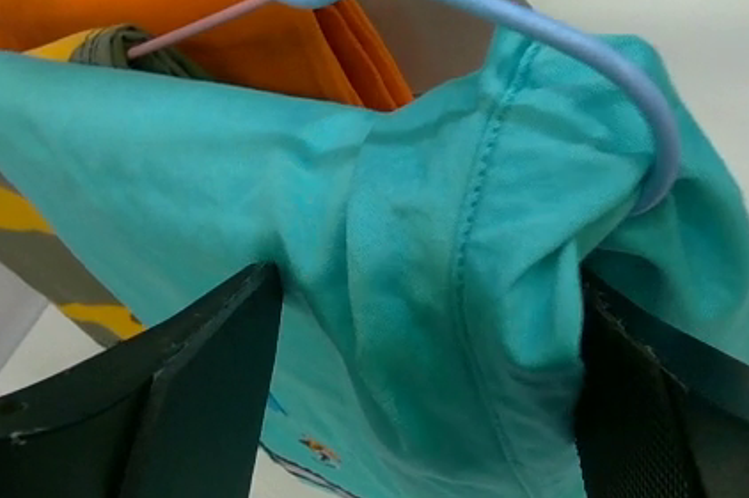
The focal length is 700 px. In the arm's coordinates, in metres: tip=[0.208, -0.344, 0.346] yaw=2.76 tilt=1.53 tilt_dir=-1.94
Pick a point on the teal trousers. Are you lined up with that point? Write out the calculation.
Teal trousers: at (451, 279)
Spot straight below the gripper: (411, 279)
Error right in the picture ≈ 0.019 m
Error up in the picture ≈ -0.021 m
Picture right, in the arm's axes = (cos(yaw), sin(yaw)) = (cos(2.76), sin(2.76)) = (-0.928, 0.372)
Picture up, in the arm's axes = (-sin(yaw), cos(yaw)) = (-0.372, -0.928)
Move = error right × picture right + error up × picture up = 0.019 × (-0.928, 0.372) + (-0.021) × (-0.372, -0.928) = (-0.010, 0.027) m
Target = tip + move = (0.208, -0.344) + (-0.010, 0.027) = (0.198, -0.317) m
Distance to move = √((-0.010)² + 0.027²) = 0.029 m
Lined up (within 0.02 m)? 0.029 ≥ 0.02, so no
